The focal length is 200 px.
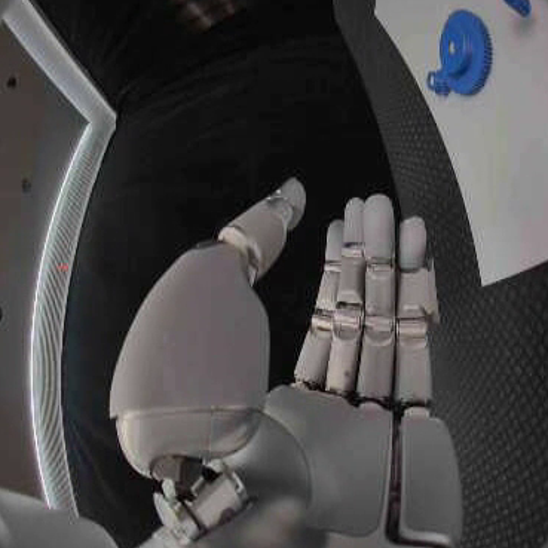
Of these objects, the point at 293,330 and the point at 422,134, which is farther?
the point at 293,330

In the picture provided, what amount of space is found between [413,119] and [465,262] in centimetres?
17.4

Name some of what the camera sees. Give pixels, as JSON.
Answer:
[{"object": "pale lit strip", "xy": [63, 198]}]

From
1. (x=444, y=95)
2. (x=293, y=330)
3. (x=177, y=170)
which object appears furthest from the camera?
(x=177, y=170)

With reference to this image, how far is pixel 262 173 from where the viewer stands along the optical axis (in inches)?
26.37

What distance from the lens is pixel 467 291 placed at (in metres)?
0.152

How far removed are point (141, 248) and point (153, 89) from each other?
3.025 ft

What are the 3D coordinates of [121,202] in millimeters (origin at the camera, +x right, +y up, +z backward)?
(-785, 288, -858)

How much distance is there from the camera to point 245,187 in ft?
2.216

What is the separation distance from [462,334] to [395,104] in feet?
0.947

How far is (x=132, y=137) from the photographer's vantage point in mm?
946

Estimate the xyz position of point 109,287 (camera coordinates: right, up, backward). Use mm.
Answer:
(-775, -50, -784)

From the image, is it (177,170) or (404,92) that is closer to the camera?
(404,92)

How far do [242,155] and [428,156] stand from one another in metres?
0.659

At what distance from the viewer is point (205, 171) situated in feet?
2.493

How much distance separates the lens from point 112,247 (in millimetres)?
819

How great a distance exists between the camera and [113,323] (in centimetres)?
74.3

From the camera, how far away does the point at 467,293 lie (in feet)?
0.500
